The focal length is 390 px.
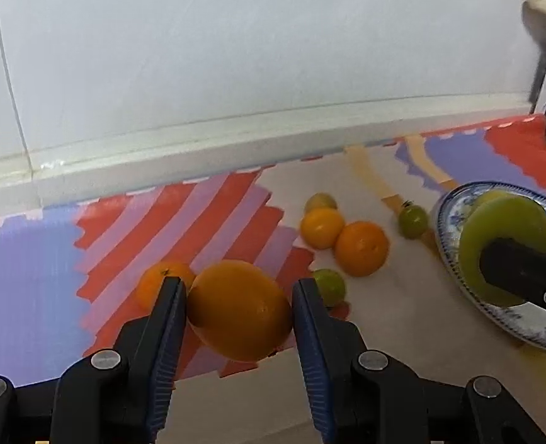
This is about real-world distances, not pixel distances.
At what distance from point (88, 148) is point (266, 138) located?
164mm

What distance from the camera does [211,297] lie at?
11.2cm

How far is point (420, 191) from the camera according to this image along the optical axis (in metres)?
0.39

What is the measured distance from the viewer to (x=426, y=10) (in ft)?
1.16

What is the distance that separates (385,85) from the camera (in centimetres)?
39.8

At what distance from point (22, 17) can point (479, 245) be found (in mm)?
323

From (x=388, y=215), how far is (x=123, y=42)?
0.899 feet

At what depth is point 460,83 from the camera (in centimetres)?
44.5

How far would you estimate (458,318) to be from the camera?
10.27 inches

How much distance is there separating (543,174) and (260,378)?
461mm

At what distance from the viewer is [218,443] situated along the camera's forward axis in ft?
0.61

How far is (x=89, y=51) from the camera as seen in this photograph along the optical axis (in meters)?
0.26

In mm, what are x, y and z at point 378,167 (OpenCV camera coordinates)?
(114, -57, 404)

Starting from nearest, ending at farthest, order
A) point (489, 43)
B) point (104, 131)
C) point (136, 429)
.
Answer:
1. point (136, 429)
2. point (104, 131)
3. point (489, 43)

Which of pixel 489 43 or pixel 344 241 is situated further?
pixel 489 43

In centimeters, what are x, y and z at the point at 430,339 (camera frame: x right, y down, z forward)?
(11.1, 8.3, 24.8)

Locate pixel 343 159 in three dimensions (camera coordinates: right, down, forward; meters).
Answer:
(0.074, -0.064, 0.396)

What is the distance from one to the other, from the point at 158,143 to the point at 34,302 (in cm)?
17.6

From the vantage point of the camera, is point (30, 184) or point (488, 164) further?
point (488, 164)

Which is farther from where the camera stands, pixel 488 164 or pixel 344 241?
pixel 488 164

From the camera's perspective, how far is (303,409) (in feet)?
0.68

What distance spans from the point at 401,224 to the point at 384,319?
95 millimetres

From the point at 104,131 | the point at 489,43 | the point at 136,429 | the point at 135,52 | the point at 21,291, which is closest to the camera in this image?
the point at 136,429
